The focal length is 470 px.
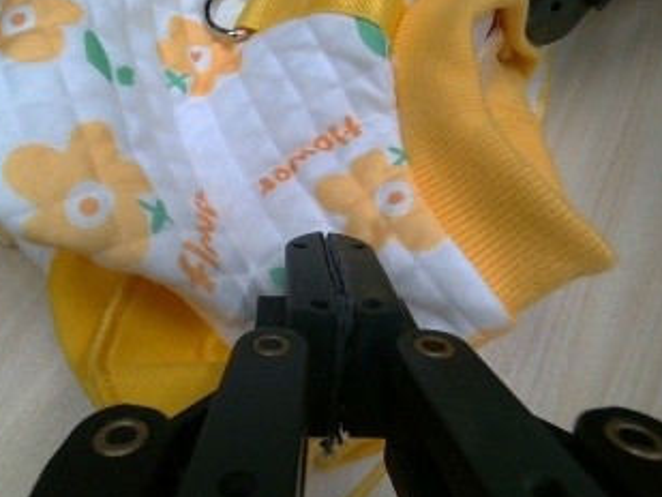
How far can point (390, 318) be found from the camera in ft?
0.249

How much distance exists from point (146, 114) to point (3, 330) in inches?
2.69

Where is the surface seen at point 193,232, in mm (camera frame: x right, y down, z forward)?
(-29, -3, 94)

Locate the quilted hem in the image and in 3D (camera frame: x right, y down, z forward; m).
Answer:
(388, 223), at (0.012, -0.005, 0.100)

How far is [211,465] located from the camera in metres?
0.049

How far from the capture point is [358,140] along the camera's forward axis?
115 mm

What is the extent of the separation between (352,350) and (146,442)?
0.116 ft

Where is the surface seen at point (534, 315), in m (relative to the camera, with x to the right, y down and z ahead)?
(0.058, 0.020, 0.140)

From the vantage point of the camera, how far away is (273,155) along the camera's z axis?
0.109m

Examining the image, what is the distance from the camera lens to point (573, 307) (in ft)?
0.472

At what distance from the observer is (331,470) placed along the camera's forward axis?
107 mm

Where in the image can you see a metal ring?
[223,18]

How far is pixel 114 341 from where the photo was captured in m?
0.093

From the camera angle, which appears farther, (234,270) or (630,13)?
(630,13)

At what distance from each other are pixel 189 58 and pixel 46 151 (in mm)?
64

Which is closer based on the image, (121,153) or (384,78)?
(121,153)

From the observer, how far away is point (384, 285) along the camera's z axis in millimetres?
82

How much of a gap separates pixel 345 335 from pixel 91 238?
0.158 ft
